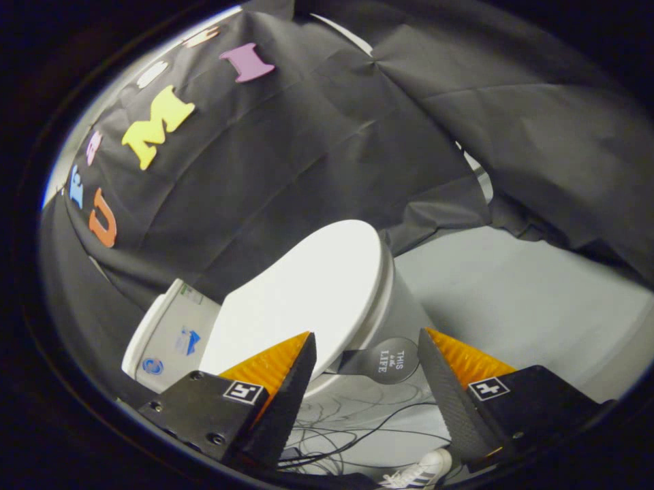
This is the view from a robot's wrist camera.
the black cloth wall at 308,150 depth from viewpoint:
0.785 m
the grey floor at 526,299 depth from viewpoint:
0.364 m
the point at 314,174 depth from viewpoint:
0.844 m
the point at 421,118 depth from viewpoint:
0.614 m
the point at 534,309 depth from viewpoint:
0.324 m
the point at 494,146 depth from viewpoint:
0.400 m
